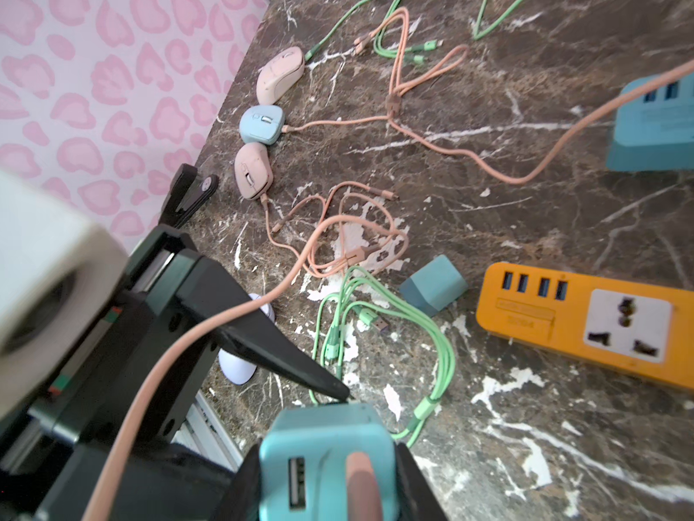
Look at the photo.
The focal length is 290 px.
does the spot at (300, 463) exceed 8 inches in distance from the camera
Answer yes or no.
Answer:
no
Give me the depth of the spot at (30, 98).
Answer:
about 18.2 inches
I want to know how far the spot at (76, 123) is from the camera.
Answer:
about 20.3 inches
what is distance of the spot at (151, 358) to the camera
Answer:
about 4.1 inches
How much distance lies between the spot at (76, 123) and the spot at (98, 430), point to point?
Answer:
about 26.7 inches
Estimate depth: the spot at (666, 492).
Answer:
about 7.2 inches
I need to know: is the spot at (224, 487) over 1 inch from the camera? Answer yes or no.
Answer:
yes
